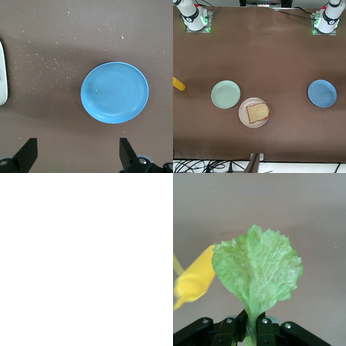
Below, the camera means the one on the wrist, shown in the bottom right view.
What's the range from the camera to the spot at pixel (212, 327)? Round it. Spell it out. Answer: eleven centimetres
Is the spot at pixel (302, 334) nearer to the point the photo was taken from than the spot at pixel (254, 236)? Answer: yes
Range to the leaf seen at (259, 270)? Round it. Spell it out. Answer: fifteen centimetres
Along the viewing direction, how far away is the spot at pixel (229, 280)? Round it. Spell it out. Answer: fourteen centimetres
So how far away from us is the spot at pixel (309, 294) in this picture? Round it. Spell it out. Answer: forty centimetres
